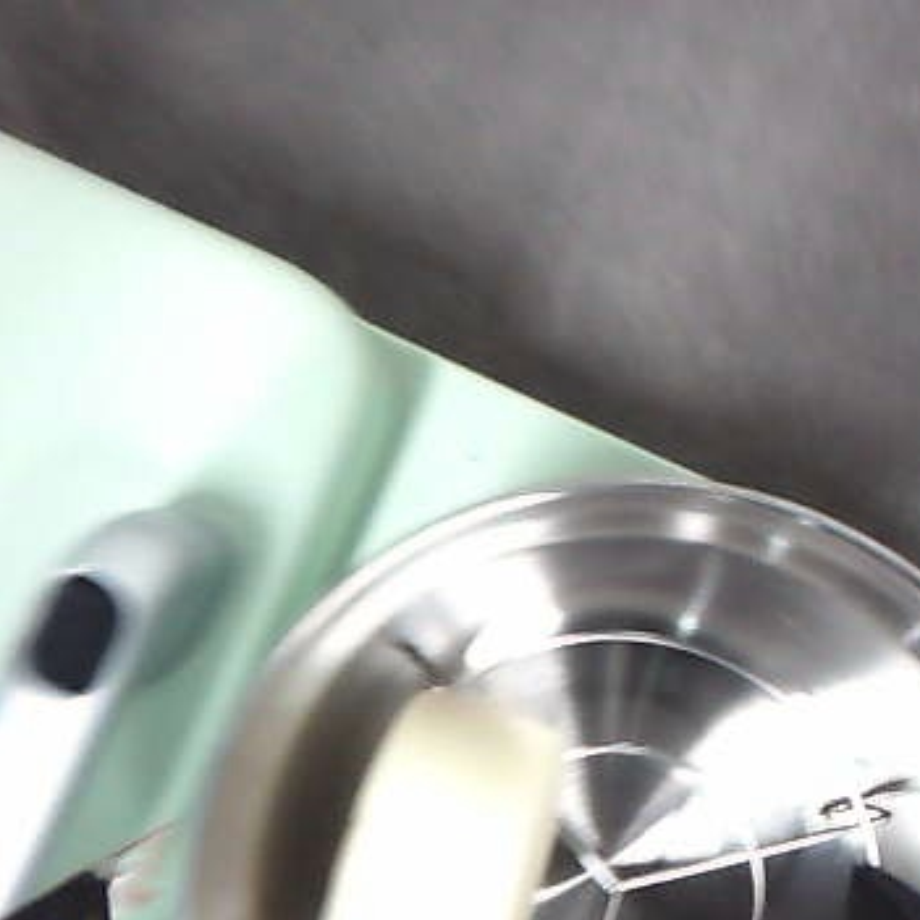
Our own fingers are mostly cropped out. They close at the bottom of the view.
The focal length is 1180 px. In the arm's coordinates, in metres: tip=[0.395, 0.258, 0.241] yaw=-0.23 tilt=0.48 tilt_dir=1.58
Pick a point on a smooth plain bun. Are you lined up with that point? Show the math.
Smooth plain bun: at (436, 861)
Where the gripper would land: (538, 838)
Error right in the picture ≈ -0.018 m
Error up in the picture ≈ -0.004 m
Picture right, in the arm's axes = (cos(yaw), sin(yaw)) = (cos(-0.23), sin(-0.23)) = (0.974, -0.228)
Picture up, in the arm's axes = (-sin(yaw), cos(yaw)) = (0.228, 0.974)
Move = error right × picture right + error up × picture up = -0.018 × (0.974, -0.228) + (-0.004) × (0.228, 0.974) = (-0.018, 0.000) m
Goal = tip + move = (0.395, 0.258) + (-0.018, 0.000) = (0.377, 0.258) m
Length of the move = √((-0.018)² + 0.000²) = 0.018 m
Lined up (within 0.02 m)? 0.018 < 0.02, so yes
